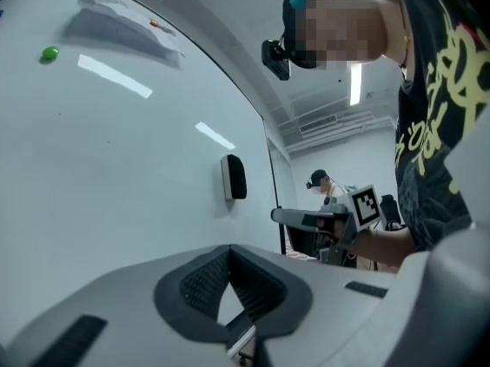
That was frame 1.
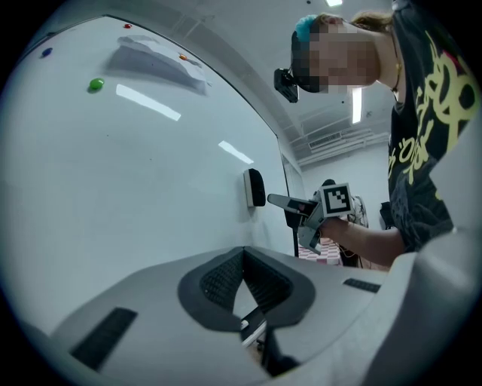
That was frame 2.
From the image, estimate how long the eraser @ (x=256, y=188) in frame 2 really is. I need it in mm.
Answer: Somewhere around 109 mm.
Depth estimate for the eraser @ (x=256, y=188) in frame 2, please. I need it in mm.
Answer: It's 302 mm away.
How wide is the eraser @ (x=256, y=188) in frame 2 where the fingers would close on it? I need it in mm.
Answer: Maybe 52 mm.
